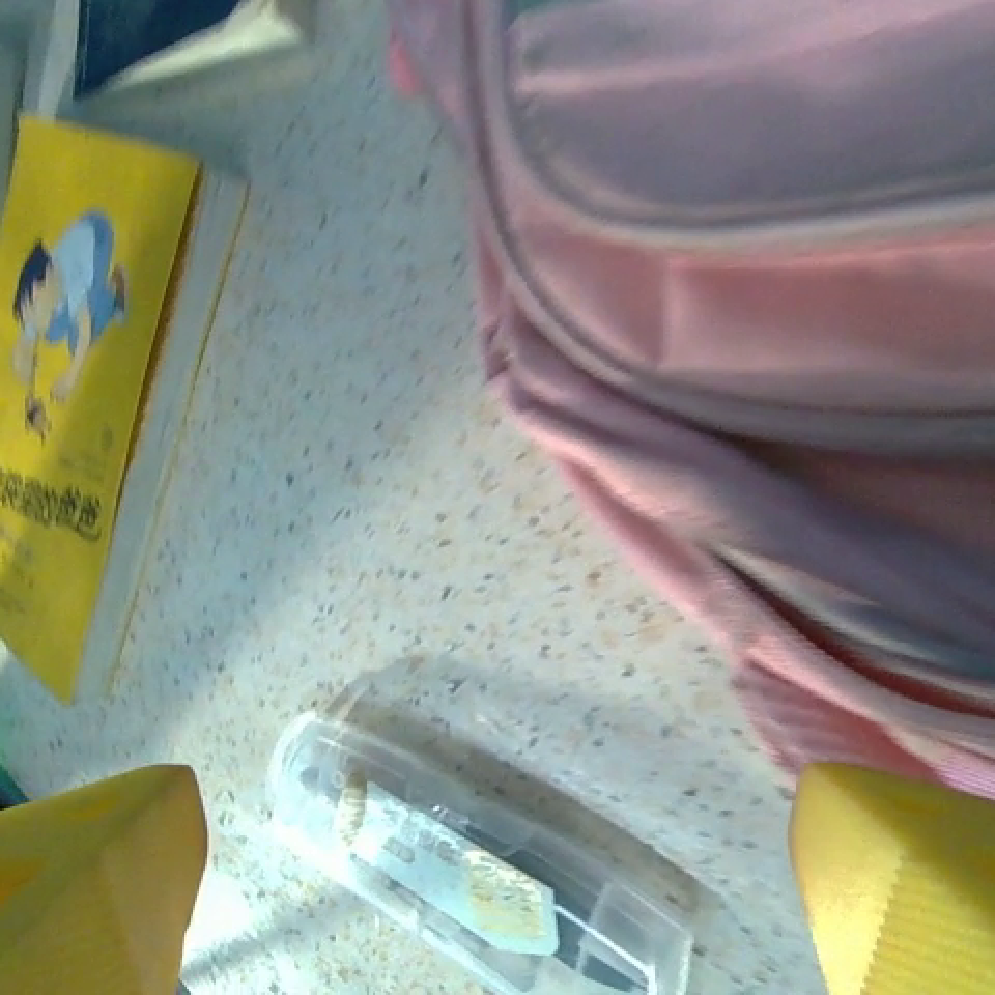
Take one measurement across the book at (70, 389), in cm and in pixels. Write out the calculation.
Physical size ≈ 21.2 cm
Edges: (3, 639), (138, 141)
Apparent size = √((138 − 3)² + (639 − 141)²) = 516 px
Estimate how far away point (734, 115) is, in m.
0.128
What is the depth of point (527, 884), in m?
0.201
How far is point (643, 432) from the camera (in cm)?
15.2
